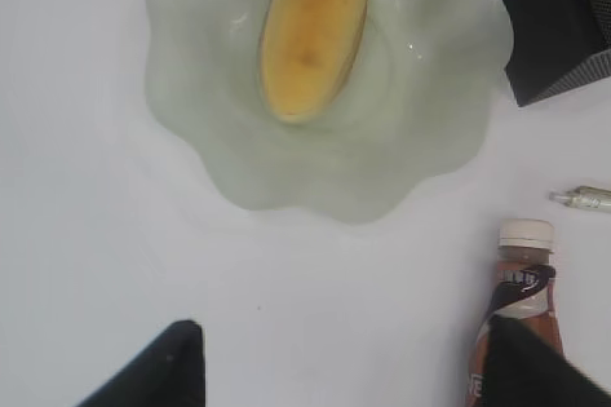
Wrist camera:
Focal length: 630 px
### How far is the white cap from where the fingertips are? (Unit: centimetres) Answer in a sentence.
The separation between the fingertips and the white cap measures 28.5 cm.

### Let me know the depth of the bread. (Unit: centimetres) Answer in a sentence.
The distance between the lens and the bread is 36.0 cm.

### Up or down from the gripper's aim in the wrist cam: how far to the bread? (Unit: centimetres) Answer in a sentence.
In the tool frame, the up-or-down offset from the tool line to the bread is 2.5 cm up.

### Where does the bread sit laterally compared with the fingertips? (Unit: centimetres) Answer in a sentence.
For the fingers to line up with the bread, the hand should shift 1.6 cm to the left.

